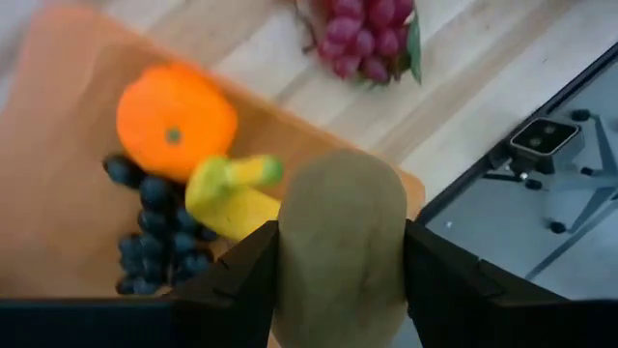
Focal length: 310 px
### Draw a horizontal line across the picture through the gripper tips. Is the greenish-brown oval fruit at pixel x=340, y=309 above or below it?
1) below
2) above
1)

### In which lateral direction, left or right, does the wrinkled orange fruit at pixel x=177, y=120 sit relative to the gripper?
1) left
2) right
1)

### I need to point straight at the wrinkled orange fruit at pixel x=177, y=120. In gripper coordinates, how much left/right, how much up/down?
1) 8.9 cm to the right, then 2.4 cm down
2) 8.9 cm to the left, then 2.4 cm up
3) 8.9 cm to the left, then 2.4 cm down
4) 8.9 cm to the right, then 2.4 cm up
2)

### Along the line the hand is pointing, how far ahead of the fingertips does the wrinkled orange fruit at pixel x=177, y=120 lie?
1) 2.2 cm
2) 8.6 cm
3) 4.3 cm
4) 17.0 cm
2)

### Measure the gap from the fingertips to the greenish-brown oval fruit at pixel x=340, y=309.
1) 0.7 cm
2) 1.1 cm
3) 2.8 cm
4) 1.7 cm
3)

